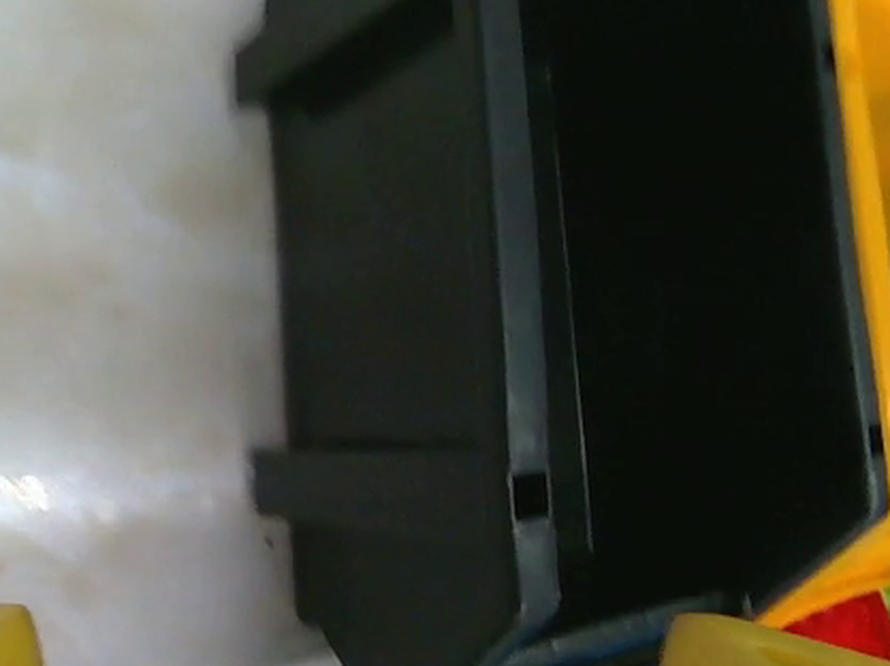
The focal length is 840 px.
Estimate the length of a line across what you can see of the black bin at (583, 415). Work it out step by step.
Actual size ≈ 13.0 cm
Edges: (285, 321), (852, 249)
Apparent size = √((852 − 285)² + (321 − 249)²) = 572 px
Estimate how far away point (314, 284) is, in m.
0.18
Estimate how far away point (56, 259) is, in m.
0.16
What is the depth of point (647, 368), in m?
0.23
